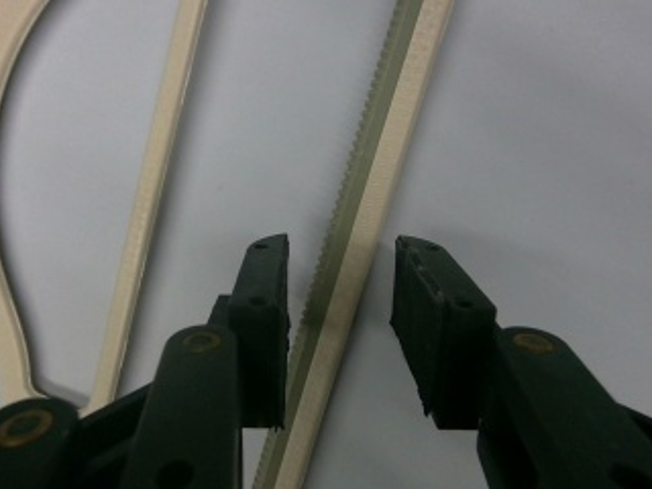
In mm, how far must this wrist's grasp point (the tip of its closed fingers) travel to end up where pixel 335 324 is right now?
14

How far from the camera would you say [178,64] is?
116mm

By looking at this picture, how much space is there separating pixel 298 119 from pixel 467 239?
5.4cm

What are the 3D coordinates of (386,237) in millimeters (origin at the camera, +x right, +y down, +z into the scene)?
(14, -2, 103)

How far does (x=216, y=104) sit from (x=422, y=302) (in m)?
0.08

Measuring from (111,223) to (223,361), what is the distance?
0.08 m

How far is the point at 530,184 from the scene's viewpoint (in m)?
0.11

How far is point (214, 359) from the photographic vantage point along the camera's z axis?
0.06m

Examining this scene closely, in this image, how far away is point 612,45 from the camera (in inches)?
4.32

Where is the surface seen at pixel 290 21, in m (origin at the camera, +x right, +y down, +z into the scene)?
(-0.009, -0.058, 0.113)

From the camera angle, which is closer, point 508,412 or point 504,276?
point 508,412

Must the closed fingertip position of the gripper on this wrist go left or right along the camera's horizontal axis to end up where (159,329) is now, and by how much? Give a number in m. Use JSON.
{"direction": "left", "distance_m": 0.050}

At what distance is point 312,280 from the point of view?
10.5 centimetres

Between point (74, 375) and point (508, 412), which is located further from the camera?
point (74, 375)

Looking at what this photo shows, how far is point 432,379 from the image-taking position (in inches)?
2.97

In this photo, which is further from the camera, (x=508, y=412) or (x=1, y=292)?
(x=1, y=292)

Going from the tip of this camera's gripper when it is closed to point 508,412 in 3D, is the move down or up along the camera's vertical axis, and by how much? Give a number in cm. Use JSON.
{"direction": "down", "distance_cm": 1.8}

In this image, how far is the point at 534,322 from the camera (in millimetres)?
112

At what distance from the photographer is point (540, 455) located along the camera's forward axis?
53 millimetres

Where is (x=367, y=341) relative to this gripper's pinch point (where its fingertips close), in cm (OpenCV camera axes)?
(0.7, 1.8, 0.1)

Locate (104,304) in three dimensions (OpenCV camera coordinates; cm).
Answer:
(-6.4, 1.7, 12.5)

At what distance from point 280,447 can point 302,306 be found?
1.60 inches

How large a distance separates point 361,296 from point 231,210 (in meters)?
0.04

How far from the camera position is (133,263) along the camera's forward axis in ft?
0.40
